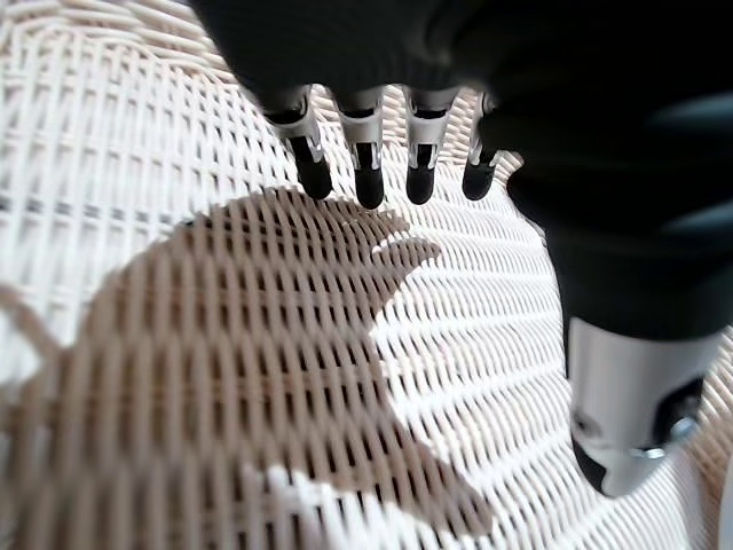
> How long would a straight line from the spot at (426, 495) to the spot at (397, 63) be? Answer in cm. Format: JSON
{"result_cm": 11.1}
> Is it the case that the spot at (426, 495) lies farther from the camera than the spot at (459, 230)? Format: JSON
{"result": false}
> I need the actual distance from the spot at (568, 308) to the spot at (459, 230), not the on-screen one. Answer in cm. Format: JSON
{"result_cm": 14.9}
> depth of the spot at (96, 160)
Answer in cm. Format: JSON
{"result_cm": 10.6}
> depth check: the spot at (401, 71) beyond the spot at (125, 289)? Format: JSON
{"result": false}
> Guess how far the spot at (568, 308) is from the lens. Answer in cm. Format: JSON
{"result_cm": 6.4}
> Tell me the distance from the viewpoint to the spot at (397, 63). Answer in cm. Format: JSON
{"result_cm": 6.8}
> The spot at (401, 71) and the spot at (96, 160): distance? Answer in cm. Format: JSON
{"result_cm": 9.5}
